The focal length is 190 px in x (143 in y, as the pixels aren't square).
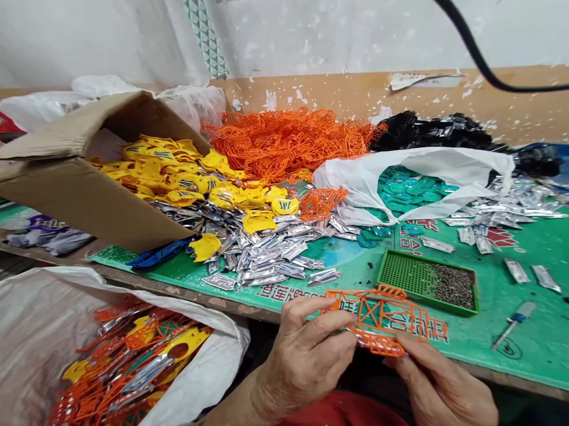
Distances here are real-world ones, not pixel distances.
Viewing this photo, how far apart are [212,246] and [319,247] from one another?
0.707ft

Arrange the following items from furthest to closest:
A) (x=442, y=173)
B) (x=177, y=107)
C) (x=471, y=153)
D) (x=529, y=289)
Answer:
1. (x=177, y=107)
2. (x=442, y=173)
3. (x=471, y=153)
4. (x=529, y=289)

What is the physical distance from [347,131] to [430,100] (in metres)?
0.365

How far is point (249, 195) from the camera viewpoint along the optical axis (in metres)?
0.502

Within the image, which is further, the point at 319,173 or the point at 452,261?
the point at 319,173

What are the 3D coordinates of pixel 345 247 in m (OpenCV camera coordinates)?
(0.128, 0.094, 0.373)

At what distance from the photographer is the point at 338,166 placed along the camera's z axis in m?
0.497

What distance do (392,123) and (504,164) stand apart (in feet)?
1.221

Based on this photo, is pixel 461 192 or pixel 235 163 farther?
pixel 235 163

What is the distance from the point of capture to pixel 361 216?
402 millimetres

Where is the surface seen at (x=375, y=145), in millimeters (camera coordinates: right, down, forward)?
(297, -294, 582)

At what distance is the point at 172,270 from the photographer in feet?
1.297

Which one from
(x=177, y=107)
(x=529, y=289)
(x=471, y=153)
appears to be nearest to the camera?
(x=529, y=289)

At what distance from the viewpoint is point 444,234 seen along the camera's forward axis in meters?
0.358

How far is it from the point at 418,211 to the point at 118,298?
2.485 ft

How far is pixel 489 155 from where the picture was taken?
0.352m

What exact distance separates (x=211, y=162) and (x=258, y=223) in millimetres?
277

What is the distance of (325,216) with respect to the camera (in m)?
0.440

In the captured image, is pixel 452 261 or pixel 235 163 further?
pixel 235 163

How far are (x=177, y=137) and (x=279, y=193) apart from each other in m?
0.312

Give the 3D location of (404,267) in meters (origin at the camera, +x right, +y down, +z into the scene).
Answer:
(0.210, 0.127, 0.301)

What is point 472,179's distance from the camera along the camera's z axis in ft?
1.282

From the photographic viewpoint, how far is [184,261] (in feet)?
1.338
